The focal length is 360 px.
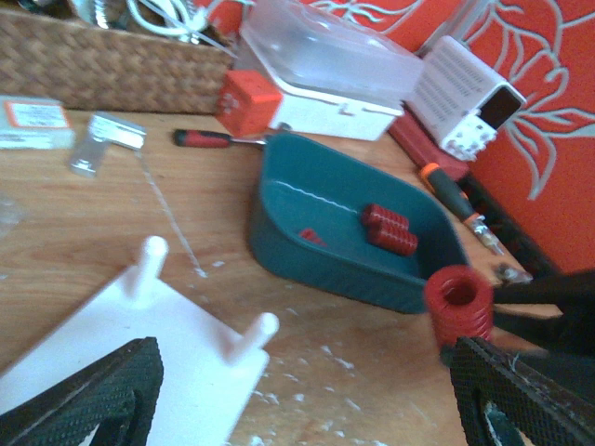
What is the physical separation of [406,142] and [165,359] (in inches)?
26.29

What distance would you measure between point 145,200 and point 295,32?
0.27m

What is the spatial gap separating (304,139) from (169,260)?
0.19m

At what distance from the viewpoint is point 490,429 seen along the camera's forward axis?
65 millimetres

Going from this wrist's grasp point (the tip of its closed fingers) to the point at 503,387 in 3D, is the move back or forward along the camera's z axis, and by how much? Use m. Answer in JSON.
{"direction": "back", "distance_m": 0.032}

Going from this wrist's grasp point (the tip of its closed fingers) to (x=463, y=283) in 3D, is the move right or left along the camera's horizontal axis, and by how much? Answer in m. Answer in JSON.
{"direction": "right", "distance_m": 0.077}

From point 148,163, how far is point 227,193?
8.2 cm

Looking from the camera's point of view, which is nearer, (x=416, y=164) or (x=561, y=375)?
(x=561, y=375)

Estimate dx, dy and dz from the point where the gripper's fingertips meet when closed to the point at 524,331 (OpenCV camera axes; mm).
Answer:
(125, 25, 108)

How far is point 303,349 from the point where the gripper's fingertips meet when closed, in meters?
0.21

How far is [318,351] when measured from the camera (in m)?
0.30

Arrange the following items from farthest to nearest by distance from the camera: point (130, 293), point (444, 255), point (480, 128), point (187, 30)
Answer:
point (480, 128), point (444, 255), point (187, 30), point (130, 293)

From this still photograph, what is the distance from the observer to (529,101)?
0.67 meters

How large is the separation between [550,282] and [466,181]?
23.57 inches

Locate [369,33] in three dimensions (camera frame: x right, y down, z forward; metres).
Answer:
(0.104, -0.308, 0.572)

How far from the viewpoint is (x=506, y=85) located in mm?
588

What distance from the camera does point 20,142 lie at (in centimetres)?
29.0

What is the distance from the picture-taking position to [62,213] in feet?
0.91

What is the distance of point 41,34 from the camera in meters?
0.28

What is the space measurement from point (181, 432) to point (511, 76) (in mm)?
785

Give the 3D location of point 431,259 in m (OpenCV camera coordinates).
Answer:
(0.154, 0.039, 0.437)

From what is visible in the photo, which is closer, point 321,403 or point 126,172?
point 321,403

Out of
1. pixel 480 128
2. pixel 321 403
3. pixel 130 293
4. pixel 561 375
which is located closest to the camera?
pixel 561 375

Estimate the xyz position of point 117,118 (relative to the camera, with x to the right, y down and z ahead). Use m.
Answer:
(-0.179, -0.105, 0.345)

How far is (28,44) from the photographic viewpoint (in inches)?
11.23

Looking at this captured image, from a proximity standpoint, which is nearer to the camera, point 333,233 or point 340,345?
point 340,345

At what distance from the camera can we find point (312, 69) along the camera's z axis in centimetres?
46.1
